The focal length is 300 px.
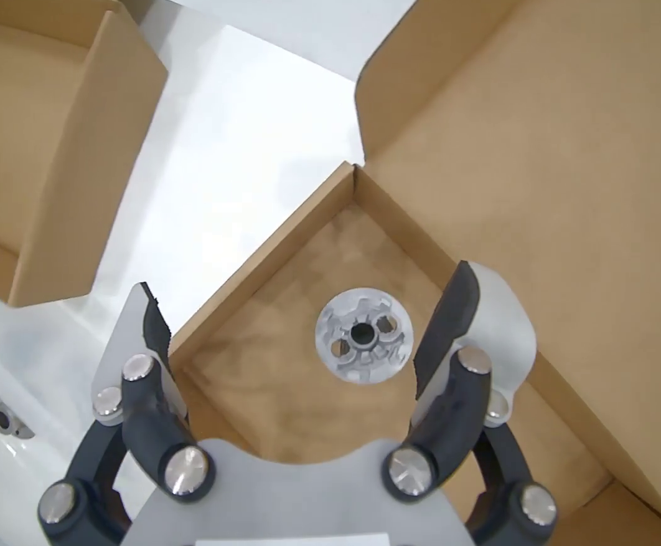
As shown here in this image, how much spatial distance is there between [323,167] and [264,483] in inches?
8.33

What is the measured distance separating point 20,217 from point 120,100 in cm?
17.2

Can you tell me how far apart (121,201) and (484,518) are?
0.302m

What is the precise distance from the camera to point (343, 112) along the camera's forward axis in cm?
22.9

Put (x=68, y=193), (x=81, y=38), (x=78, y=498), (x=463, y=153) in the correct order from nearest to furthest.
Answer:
(x=78, y=498) → (x=463, y=153) → (x=68, y=193) → (x=81, y=38)

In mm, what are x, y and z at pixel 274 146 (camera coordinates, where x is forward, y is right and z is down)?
(234, -47, -101)

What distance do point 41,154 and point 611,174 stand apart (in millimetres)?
430

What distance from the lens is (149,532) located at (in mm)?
55

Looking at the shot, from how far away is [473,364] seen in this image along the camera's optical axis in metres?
0.080

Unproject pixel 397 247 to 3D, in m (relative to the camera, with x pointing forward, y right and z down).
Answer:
(0.228, 0.048, -0.017)

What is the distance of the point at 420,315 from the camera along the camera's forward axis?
23.1cm

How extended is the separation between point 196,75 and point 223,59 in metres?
0.027

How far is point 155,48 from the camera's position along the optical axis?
232mm

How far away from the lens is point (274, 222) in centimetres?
23.9

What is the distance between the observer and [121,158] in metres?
0.219

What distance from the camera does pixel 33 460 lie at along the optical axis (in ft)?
0.893

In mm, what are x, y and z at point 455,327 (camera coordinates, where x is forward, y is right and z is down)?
(92, 37, 17)

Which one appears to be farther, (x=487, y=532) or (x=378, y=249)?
(x=378, y=249)

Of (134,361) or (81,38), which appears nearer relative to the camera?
(134,361)

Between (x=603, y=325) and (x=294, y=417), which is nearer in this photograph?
(x=603, y=325)

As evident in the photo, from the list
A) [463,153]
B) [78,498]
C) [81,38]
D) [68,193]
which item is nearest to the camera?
[78,498]

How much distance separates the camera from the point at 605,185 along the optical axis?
0.466 feet

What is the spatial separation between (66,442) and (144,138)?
293 millimetres
